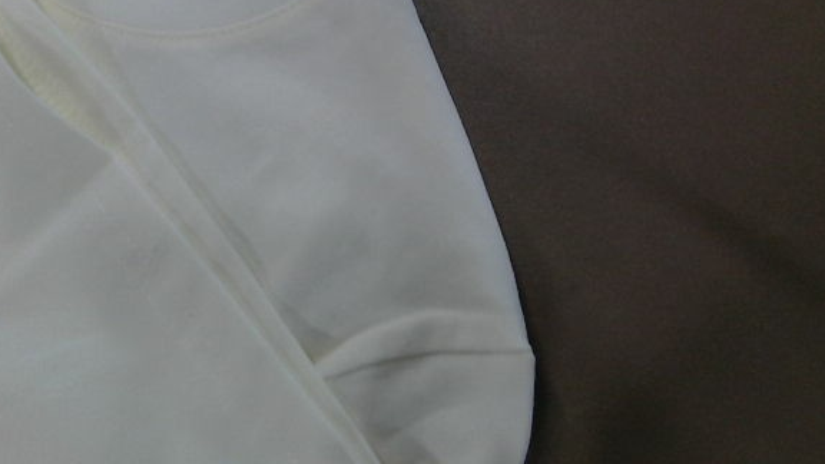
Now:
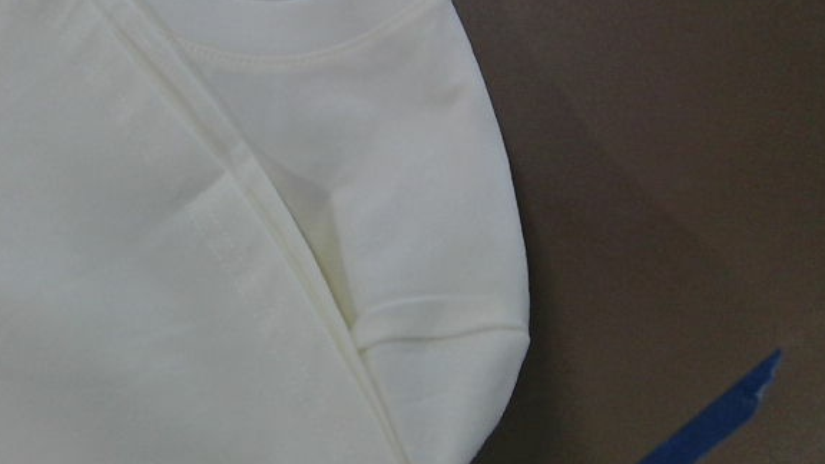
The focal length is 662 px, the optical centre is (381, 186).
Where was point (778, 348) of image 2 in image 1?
out of view
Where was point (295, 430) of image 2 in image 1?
out of view
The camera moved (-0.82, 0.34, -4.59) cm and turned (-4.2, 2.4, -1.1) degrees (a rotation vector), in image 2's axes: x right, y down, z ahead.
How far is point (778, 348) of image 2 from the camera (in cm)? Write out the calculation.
In image 1: out of view, so can't triangulate
Depth ~ 20.0 cm
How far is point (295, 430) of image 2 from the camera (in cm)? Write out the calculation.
In image 1: out of view, so can't triangulate
Depth ~ 24.6 cm
